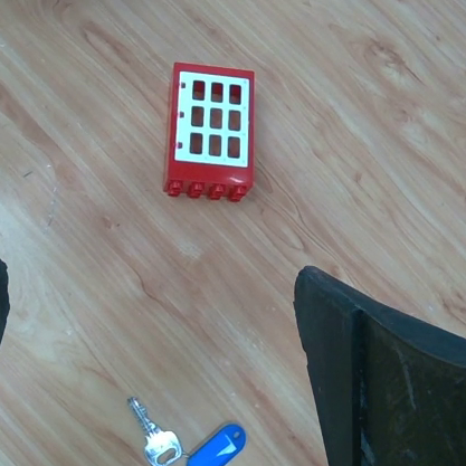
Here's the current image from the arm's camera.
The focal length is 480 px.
Question: longest dimension the red block at pixel (208, 169)
No need to be exact. Spell it out.
Answer: ten centimetres

Question: How wide does the hand have to open to take the red block at pixel (208, 169)? No need to be exact. Spell it out.
Answer: six centimetres

Question: Straight-line distance, the red block at pixel (208, 169) to the small silver key at pixel (162, 448)? No need to be exact. Spell it out.
Answer: twenty centimetres

